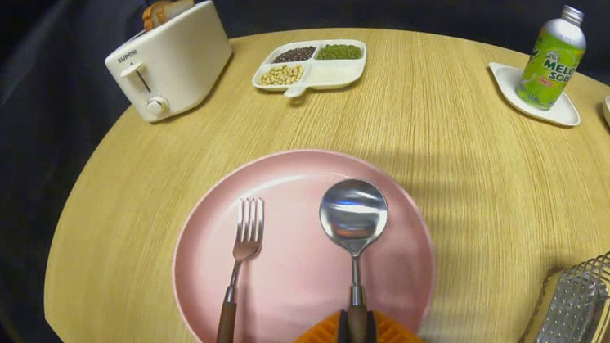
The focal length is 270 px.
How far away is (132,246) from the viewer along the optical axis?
25.7 cm

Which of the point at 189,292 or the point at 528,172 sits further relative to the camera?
the point at 528,172

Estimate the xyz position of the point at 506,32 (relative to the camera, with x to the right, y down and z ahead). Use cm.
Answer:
(43.0, -40.4, 41.0)

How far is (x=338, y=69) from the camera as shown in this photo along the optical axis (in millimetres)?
363

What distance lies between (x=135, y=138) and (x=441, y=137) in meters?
0.458

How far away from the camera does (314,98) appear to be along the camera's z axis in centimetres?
34.8

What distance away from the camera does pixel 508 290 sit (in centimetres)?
15.0

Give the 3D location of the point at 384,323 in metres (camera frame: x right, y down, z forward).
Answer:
(0.037, 0.086, 0.109)

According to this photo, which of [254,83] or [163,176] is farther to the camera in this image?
[254,83]

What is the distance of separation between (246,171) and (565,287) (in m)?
0.293

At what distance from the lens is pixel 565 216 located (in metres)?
0.169

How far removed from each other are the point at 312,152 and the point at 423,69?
0.857 ft

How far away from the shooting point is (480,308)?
14.9cm

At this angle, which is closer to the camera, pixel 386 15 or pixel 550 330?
pixel 550 330

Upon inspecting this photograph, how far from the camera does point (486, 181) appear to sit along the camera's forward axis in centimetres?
21.9

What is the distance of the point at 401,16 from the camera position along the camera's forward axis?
508 millimetres

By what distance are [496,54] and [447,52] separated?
0.113m
